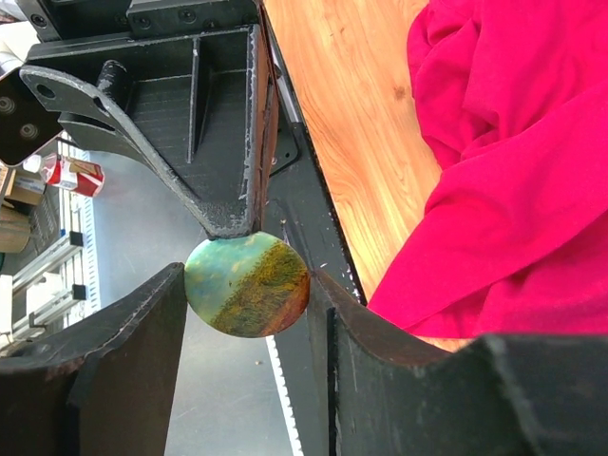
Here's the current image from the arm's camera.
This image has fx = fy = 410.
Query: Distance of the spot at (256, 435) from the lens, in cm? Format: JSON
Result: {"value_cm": 47}
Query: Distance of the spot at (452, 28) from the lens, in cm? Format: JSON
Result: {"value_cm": 41}
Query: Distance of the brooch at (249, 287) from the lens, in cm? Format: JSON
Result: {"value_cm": 13}
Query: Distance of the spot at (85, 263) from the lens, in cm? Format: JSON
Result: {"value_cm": 73}
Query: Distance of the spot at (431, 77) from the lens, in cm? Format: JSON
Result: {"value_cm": 40}
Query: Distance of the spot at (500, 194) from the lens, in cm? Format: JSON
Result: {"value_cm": 33}
